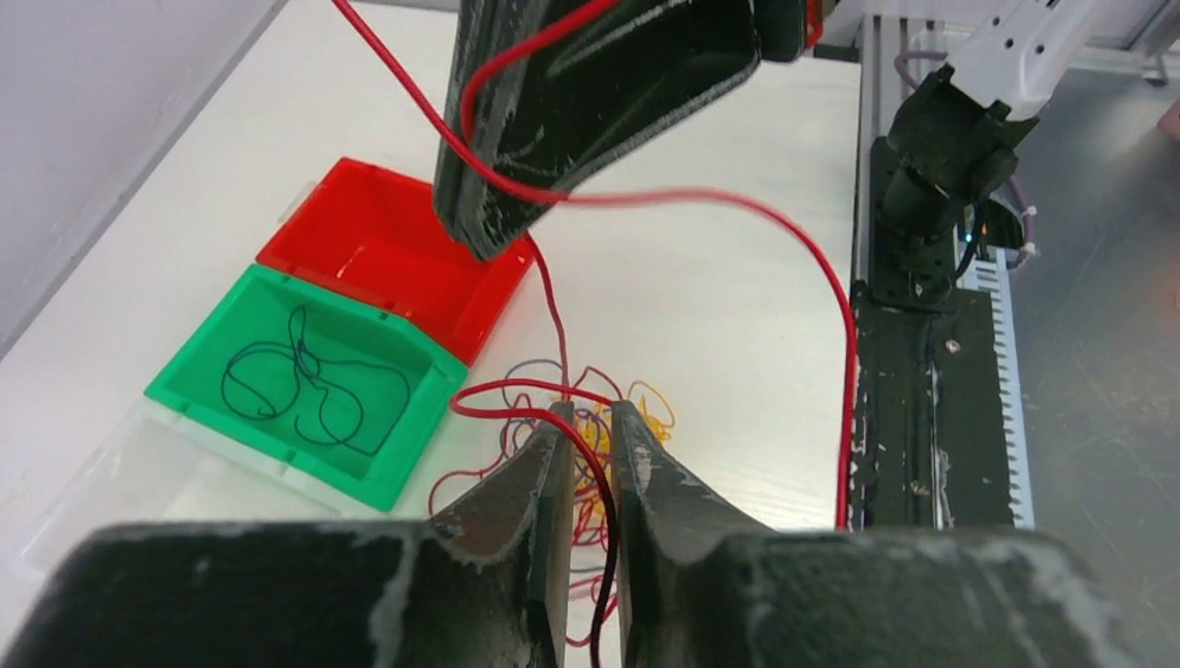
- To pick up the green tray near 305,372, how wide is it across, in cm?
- Just about 12.0cm.
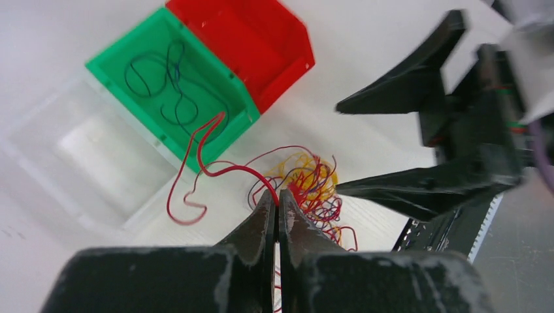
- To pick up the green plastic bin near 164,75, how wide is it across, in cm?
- Just about 12.1cm.
